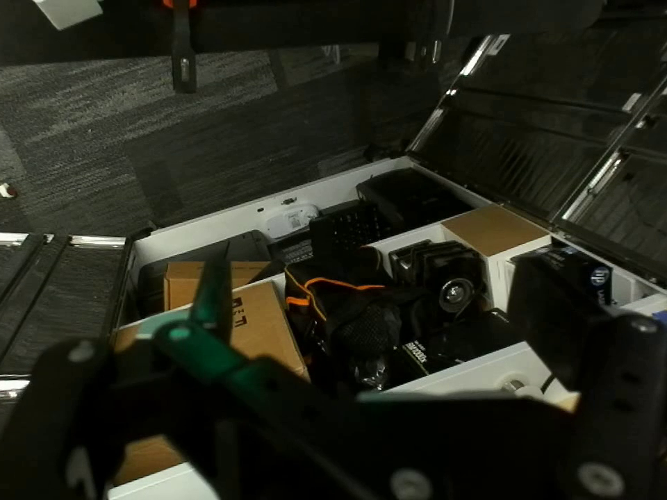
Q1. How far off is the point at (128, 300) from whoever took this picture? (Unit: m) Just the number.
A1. 1.152

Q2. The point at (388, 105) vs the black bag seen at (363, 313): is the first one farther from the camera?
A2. yes

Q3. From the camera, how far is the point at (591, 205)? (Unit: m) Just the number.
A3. 0.976

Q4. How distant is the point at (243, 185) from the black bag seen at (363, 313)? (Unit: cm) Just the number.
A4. 80.9

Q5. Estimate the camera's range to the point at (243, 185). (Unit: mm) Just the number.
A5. 1582

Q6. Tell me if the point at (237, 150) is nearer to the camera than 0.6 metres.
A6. no

